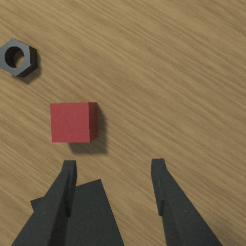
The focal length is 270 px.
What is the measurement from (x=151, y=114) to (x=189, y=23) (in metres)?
0.11

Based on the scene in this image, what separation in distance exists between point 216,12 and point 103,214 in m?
0.27

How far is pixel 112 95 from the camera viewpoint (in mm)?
320

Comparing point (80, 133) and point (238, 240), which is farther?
point (238, 240)

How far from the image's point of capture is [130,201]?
32.7 centimetres

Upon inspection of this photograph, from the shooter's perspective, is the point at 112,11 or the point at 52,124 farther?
the point at 112,11

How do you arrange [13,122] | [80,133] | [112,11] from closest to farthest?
[80,133] < [112,11] < [13,122]

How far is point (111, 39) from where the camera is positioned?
0.32 meters

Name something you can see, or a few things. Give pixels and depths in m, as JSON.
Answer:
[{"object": "nut", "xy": [10, 54], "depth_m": 0.321}, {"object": "block", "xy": [74, 122], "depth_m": 0.284}, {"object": "tile", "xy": [90, 218], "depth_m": 0.333}]

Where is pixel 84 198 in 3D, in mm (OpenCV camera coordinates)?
(-47, 93, 332)

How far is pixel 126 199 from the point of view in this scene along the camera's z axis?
12.91 inches

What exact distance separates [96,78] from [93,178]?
0.12 m

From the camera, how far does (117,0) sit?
310 mm

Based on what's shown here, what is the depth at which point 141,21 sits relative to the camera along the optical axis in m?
0.31

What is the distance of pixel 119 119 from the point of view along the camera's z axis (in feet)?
1.05

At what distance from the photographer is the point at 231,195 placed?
312 millimetres

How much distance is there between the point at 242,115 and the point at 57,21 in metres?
0.24

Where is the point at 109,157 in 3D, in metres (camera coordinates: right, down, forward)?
(-0.016, 0.042, 0.326)
